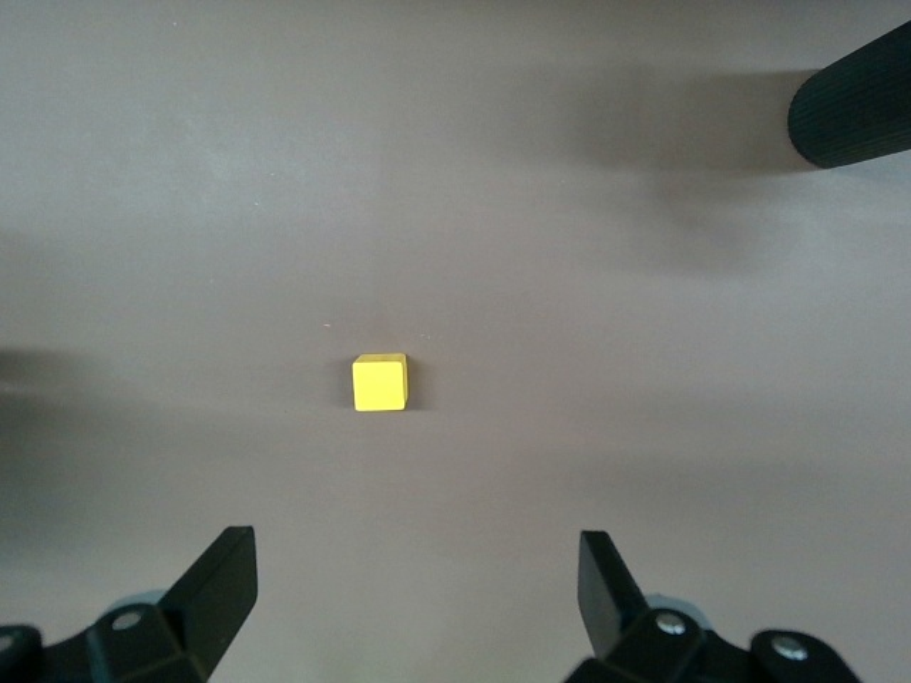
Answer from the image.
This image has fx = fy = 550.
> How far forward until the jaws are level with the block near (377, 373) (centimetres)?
37.4
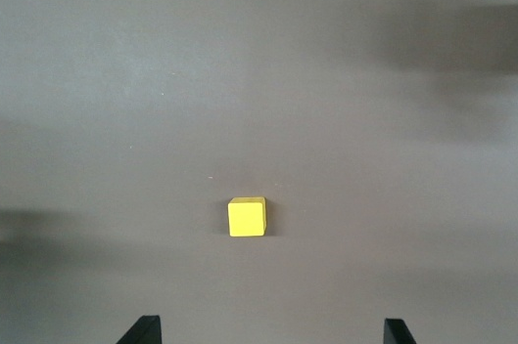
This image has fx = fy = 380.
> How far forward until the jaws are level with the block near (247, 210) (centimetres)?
37.4
